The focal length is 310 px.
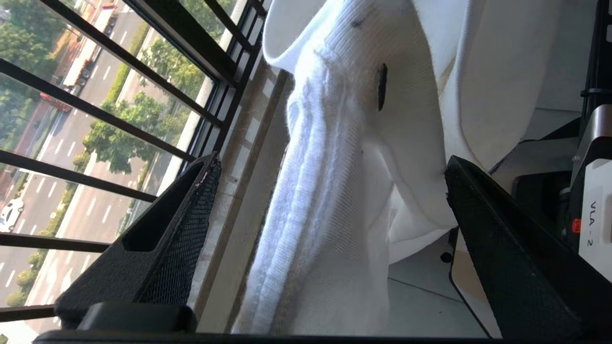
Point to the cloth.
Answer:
(344,143)

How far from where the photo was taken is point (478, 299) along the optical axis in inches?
23.16
